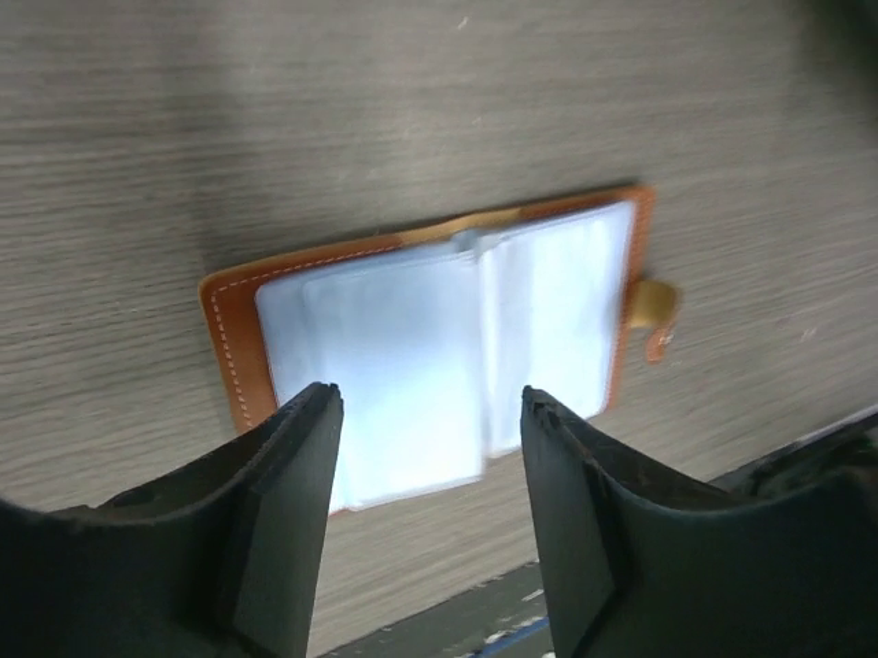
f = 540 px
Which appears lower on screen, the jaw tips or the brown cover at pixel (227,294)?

The jaw tips

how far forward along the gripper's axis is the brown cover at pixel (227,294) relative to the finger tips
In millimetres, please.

About 19 mm

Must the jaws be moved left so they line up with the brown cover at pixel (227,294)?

Yep

